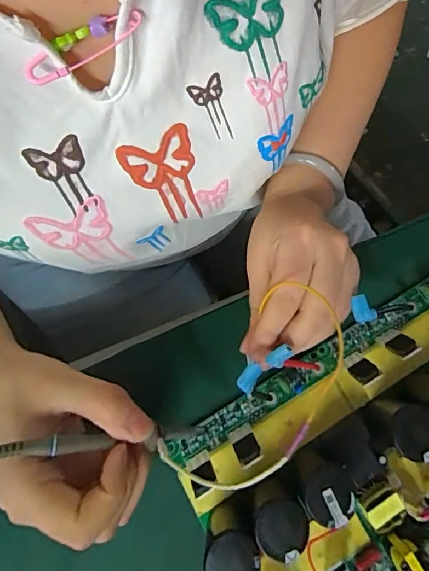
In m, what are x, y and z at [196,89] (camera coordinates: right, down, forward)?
(-0.010, -0.104, 0.215)

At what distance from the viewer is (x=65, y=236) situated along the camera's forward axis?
10.08 inches

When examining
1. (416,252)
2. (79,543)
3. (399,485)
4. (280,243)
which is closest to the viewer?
(79,543)

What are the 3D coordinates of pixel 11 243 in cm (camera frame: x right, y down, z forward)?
(-11.8, -2.7, 25.7)

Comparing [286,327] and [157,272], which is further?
[157,272]

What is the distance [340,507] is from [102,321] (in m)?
0.297

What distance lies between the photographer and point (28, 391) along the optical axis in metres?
0.258

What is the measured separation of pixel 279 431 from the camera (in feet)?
1.030

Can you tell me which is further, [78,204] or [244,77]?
[78,204]

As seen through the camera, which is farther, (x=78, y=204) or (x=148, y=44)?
(x=78, y=204)

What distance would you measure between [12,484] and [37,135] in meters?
0.177

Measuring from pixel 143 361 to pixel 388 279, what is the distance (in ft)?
0.642

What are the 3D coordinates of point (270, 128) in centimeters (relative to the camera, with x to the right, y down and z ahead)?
(3.3, -9.4, 24.4)

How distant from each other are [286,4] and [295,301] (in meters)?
0.164

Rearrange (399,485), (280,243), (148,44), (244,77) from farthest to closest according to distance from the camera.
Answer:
(399,485)
(280,243)
(244,77)
(148,44)

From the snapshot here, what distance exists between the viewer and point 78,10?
0.174m

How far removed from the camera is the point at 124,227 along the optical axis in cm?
26.5

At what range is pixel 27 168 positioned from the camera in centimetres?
22.2

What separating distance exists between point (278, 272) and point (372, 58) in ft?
0.700

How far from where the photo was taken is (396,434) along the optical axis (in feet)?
0.873

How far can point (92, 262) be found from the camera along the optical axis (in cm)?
29.6

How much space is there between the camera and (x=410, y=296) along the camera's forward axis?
1.055ft

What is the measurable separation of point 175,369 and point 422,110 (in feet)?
2.390
